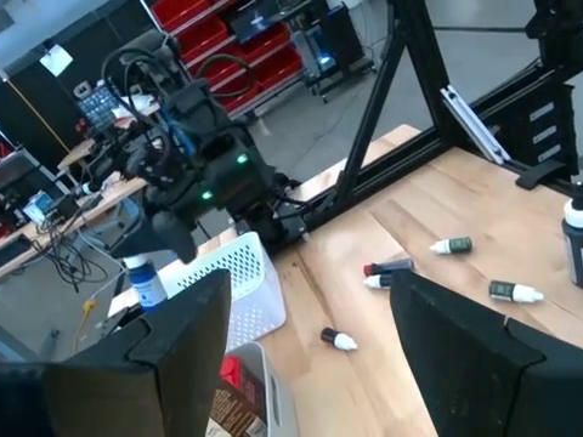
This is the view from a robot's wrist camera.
Prompt: left/right distance from the fingertips to the basket at <256, 317>
Response: left: 0.039m

Prompt: What forward advance puts the fingertips level with the basket at <256, 317>?
Response: 0.345m

Prompt: In the eye-in-hand camera, how far vertically is the basket at <256, 317> from the gripper's approach line?
Response: down: 0.238m

